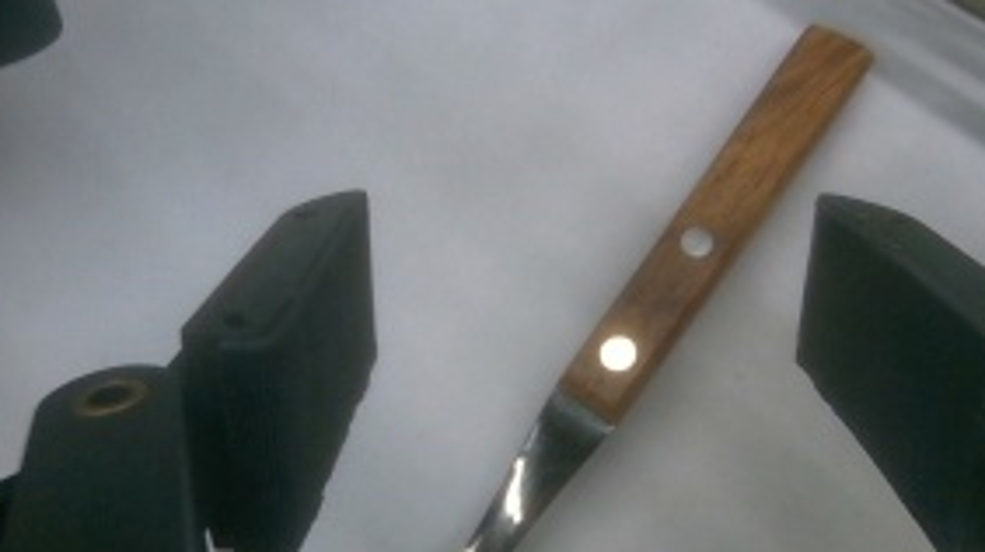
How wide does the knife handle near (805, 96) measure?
0.5 in
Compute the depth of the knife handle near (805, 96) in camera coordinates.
6.2 in
